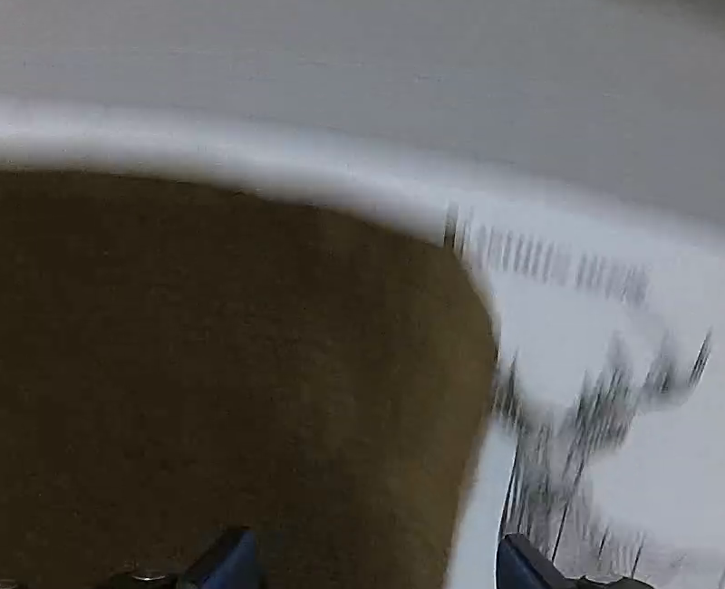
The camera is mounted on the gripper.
Operator: Which is the more distant of the spot at (702, 397) and the spot at (710, 189)?
[A] the spot at (710, 189)
[B] the spot at (702, 397)
Robot: A
Operator: Is the camera closer to the spot at (524, 444) than to the spot at (104, 425)?
[A] Yes
[B] No
Robot: B
Operator: Give me the depth of the spot at (166, 468).
[A] 35 centimetres
[B] 19 centimetres
Robot: B
Operator: Camera distance of the spot at (140, 466)?
[A] 19 centimetres
[B] 12 centimetres
Robot: A
Operator: Estimate the camera's range to the spot at (60, 306).
[A] 13 centimetres
[B] 22 centimetres
[C] 38 centimetres
[D] 64 centimetres
Robot: B
Operator: If you stretched a string from the spot at (166, 468) straight to the spot at (702, 397), how long would it be?
[A] 79 centimetres
[B] 46 centimetres
[C] 27 centimetres
[D] 136 centimetres
Robot: C
